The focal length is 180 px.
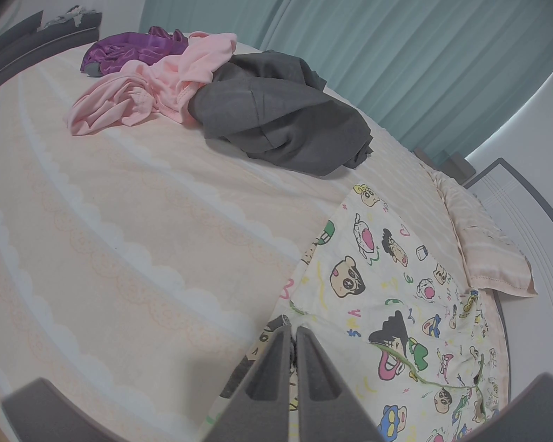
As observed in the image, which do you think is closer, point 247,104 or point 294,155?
point 247,104

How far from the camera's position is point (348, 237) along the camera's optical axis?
0.639 feet

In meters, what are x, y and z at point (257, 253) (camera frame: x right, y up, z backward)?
(-0.016, -0.026, -0.146)

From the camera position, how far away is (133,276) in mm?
100

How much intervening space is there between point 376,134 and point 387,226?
1.990 ft

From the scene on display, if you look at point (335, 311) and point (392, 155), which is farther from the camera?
point (392, 155)

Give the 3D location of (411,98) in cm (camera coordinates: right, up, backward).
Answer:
(90.4, 88.0, -92.5)

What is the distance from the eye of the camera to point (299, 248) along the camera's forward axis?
0.538 ft

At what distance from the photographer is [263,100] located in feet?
0.533

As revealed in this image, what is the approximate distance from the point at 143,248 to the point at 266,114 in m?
0.158

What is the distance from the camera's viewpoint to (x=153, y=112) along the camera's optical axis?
191 mm

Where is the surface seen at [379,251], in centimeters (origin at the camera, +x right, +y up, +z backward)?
(12.9, -3.8, -20.4)

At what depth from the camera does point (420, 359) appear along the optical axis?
11.8cm

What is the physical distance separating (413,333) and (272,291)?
0.560ft

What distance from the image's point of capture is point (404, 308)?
15.3cm

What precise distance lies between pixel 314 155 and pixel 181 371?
0.816 ft

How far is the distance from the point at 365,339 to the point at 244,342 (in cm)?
9.9

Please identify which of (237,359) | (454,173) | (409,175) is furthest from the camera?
(454,173)

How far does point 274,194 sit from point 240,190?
3.7 cm

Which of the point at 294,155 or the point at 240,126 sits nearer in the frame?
the point at 240,126

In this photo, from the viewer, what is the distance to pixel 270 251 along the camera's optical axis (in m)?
0.151

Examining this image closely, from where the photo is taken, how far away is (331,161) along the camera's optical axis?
232 mm

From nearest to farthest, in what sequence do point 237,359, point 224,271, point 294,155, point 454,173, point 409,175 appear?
1. point 237,359
2. point 224,271
3. point 294,155
4. point 409,175
5. point 454,173
